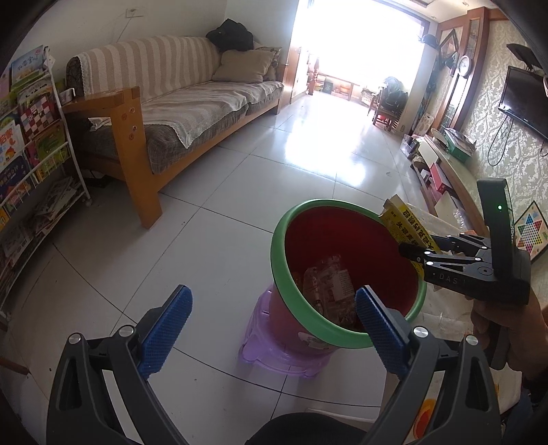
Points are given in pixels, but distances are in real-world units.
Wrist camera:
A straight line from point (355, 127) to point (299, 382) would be 266.7 cm long.
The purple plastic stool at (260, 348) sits 46.5 cm from the camera.
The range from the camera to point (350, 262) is 41.6 cm.
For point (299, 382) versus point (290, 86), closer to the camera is point (299, 382).
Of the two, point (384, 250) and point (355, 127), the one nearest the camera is point (384, 250).
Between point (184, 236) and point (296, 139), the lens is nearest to point (184, 236).
